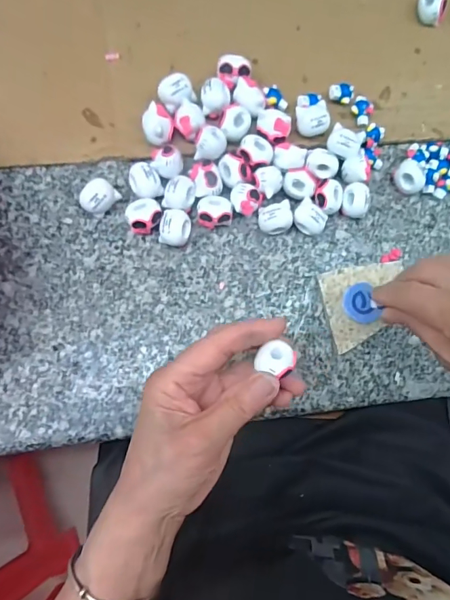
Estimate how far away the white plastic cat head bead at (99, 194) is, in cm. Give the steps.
Opposite edges: (83, 210), (110, 183)
Actual size ≈ 2.8 cm
Size in the image = √((110 - 83)² + (210 - 183)²) = 38 px
Focal length ≈ 430 px
Depth = focal length × actual size / size in the image = 430 × 2.8 / 38 = 31.7 cm
